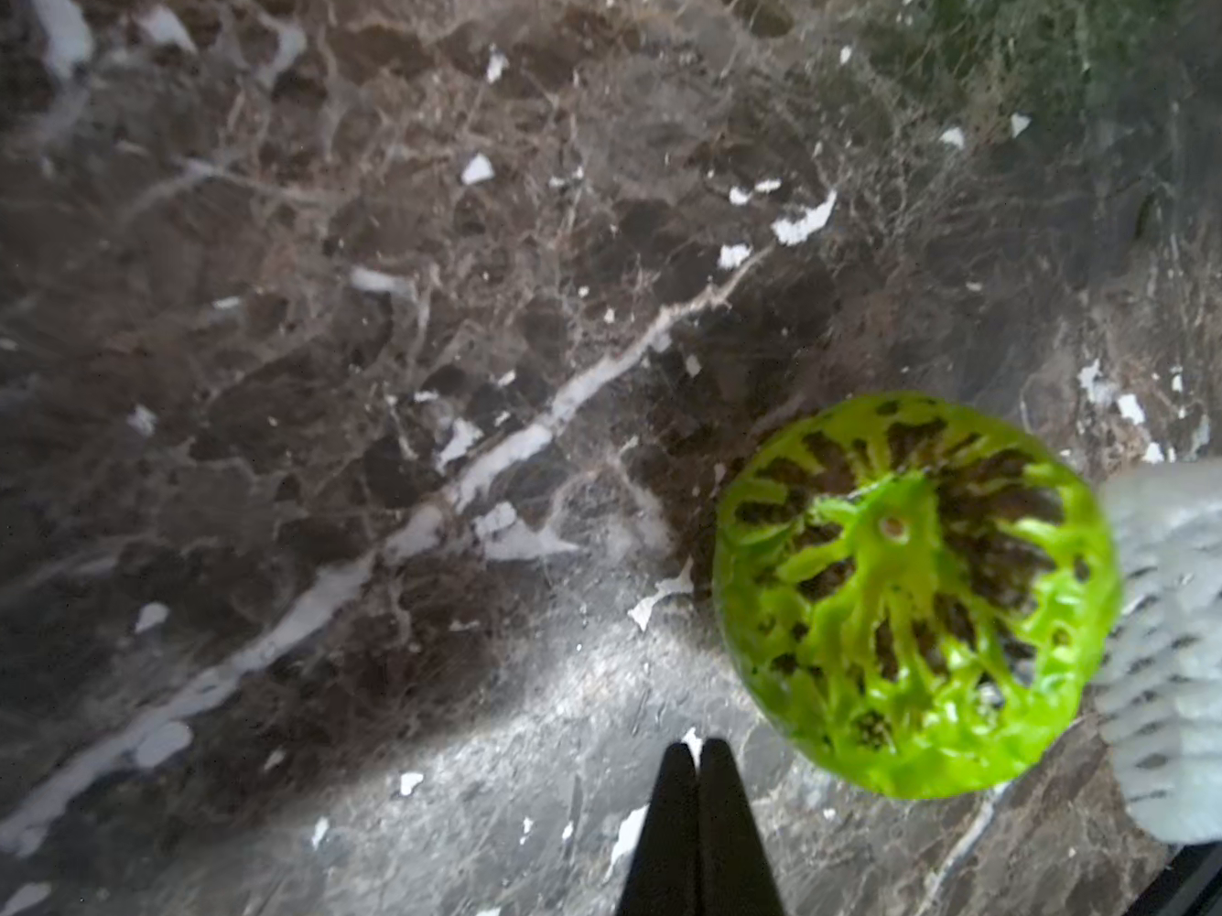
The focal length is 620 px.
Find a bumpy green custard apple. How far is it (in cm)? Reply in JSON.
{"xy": [914, 548], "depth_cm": 10.2}
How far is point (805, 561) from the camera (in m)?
0.10
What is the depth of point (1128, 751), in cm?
12.1
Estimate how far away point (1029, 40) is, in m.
0.19
